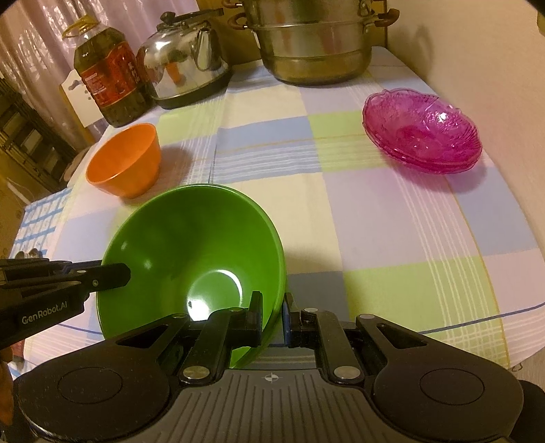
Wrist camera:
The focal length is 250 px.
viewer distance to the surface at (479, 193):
273 mm
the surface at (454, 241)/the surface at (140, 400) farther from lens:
The surface at (454, 241)
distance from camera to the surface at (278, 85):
525 mm
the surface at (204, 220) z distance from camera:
194 mm
